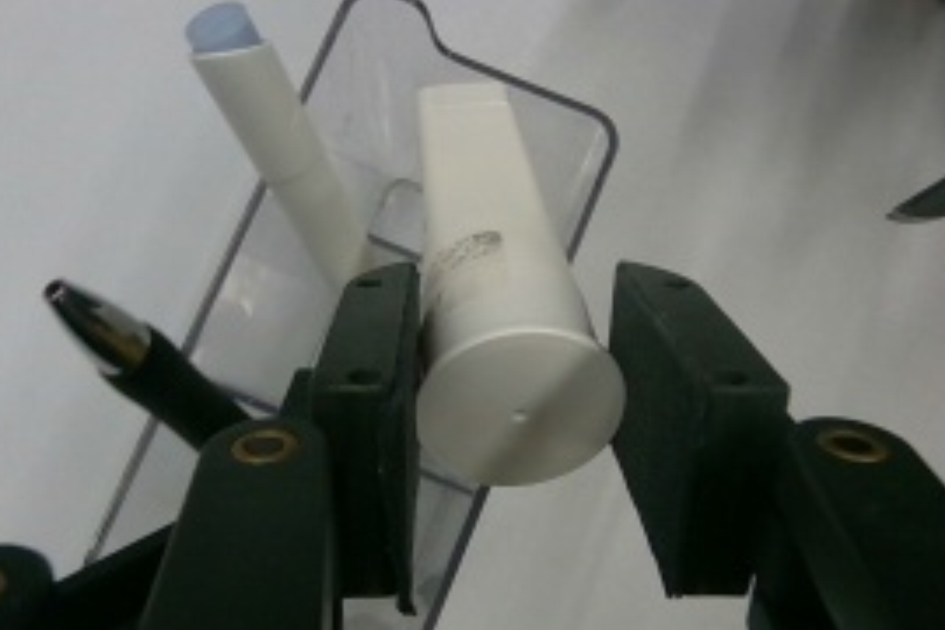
width of the slimmer white tube: 1.1cm
longest side of the slimmer white tube: 5.3cm
measured distance the slimmer white tube at column 281, row 131 to the black pen at column 141, row 365: 4.4cm
the black pen camera distance: 11.9cm
